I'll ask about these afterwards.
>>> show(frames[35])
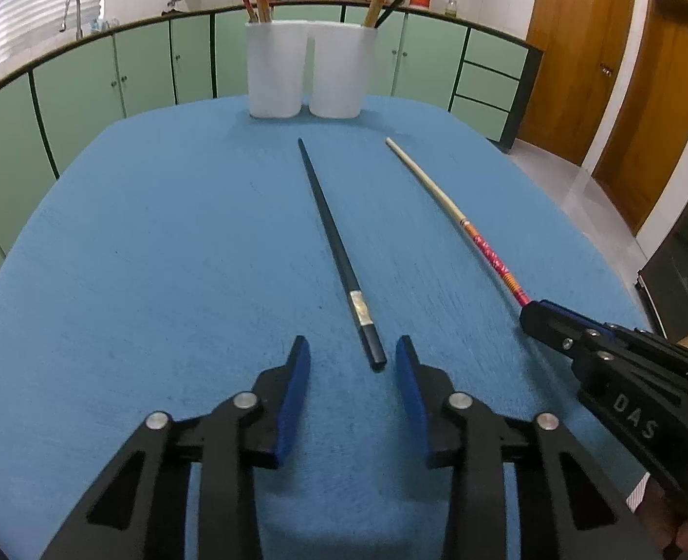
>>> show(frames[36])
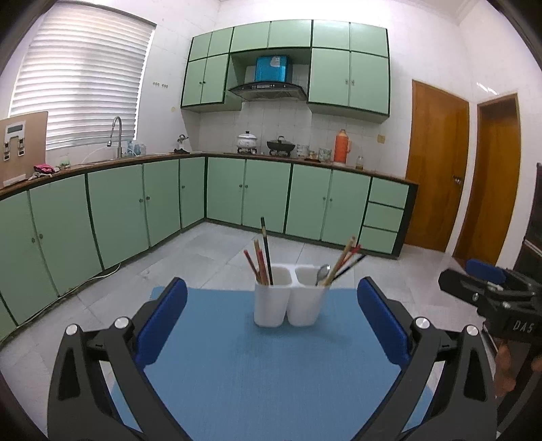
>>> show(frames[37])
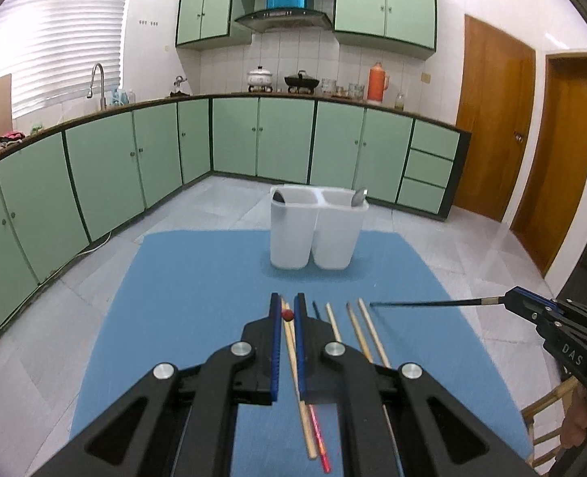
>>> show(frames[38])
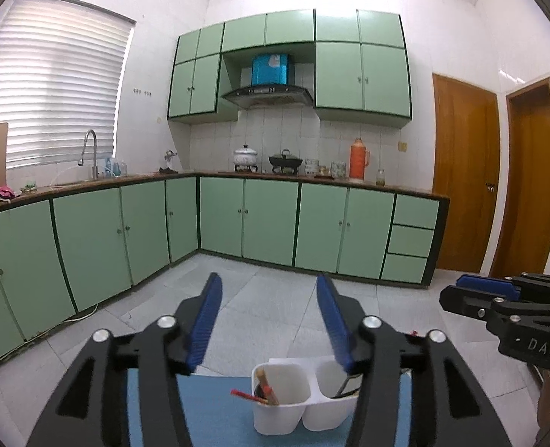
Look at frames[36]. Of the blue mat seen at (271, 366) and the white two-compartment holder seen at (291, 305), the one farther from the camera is the white two-compartment holder.
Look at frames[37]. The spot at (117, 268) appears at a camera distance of 1.04 metres.
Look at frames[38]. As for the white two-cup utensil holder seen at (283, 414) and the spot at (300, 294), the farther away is the spot at (300, 294).
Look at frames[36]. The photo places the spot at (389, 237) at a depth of 1.73 metres.
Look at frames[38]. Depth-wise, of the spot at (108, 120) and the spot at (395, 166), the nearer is the spot at (108, 120).
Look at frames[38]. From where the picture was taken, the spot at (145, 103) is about 1.74 metres away.
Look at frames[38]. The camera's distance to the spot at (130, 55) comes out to 1.37 metres.
